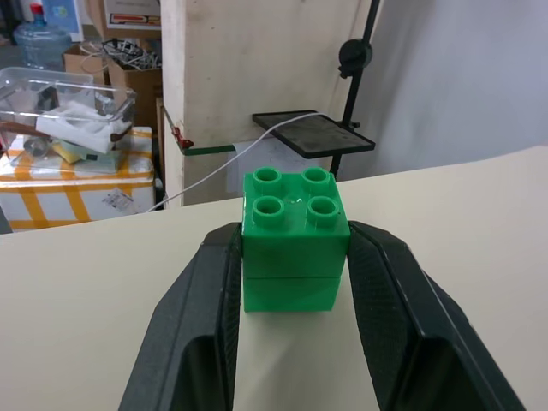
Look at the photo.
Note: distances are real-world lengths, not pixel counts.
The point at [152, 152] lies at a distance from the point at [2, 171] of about 0.402 m.
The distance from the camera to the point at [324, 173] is 0.116 m.
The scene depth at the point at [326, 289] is 0.114 m.
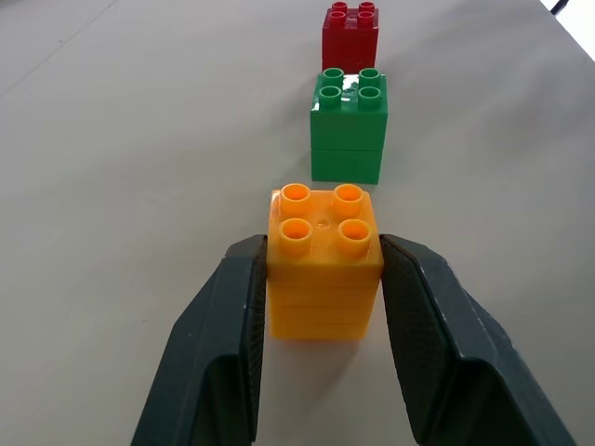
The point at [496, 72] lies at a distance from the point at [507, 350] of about 0.222 m.
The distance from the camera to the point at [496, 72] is 0.227 m.
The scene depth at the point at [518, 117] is 0.194 m.
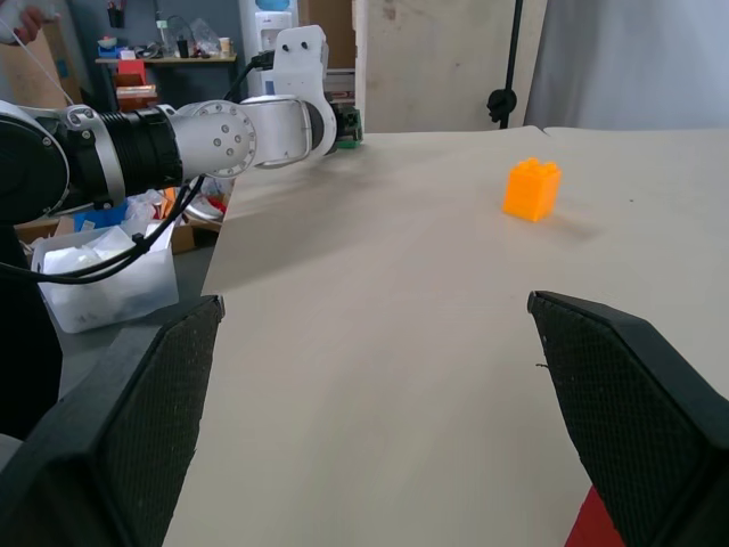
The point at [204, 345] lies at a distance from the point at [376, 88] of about 1.097 m.
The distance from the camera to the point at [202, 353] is 0.088 m.
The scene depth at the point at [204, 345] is 0.090 m.
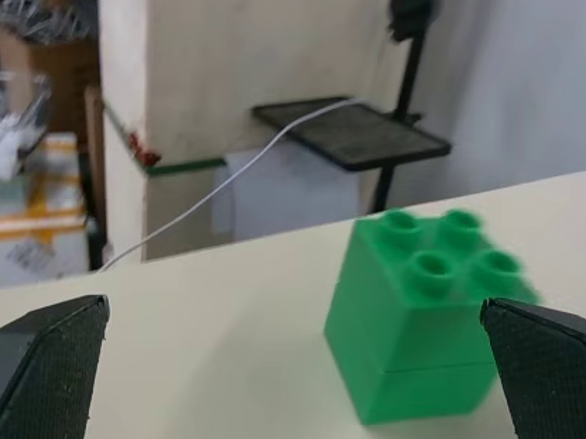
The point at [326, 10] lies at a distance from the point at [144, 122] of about 0.307 m.
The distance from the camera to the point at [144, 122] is 0.753 m.
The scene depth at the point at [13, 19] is 1.287 m.
